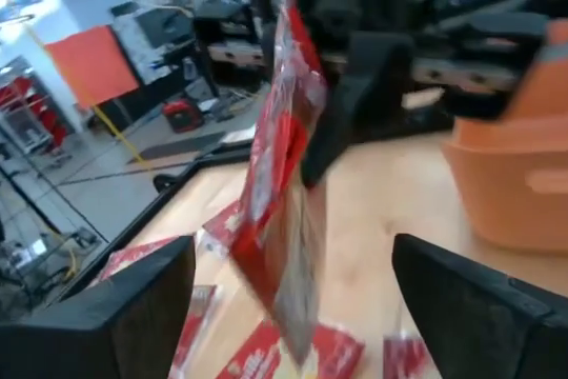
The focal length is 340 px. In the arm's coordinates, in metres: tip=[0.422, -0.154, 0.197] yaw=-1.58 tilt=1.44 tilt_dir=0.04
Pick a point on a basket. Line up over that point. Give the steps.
Basket: pixel (526, 158)
Going straight down, the gripper lands: below the image
Gap right in the image ≈ 0.158 m
Gap up in the image ≈ 0.138 m
Image right, in the arm's axes = (cos(yaw), sin(yaw)) = (cos(-1.58), sin(-1.58)) = (-0.009, -1.000)
Image up, in the arm's axes = (-sin(yaw), cos(yaw)) = (1.000, -0.009)
Move = gap right · image right + gap up · image up = 0.158 · (-0.009, -1.000) + 0.138 · (1.000, -0.009) = (0.137, -0.159) m
Target = tip + move = (0.422, -0.154) + (0.137, -0.159) = (0.559, -0.313) m
Length of the move = √(0.137² + (-0.159)²) = 0.210 m
Lined up before moving (within 0.02 m)? 0.210 ≥ 0.02, so no
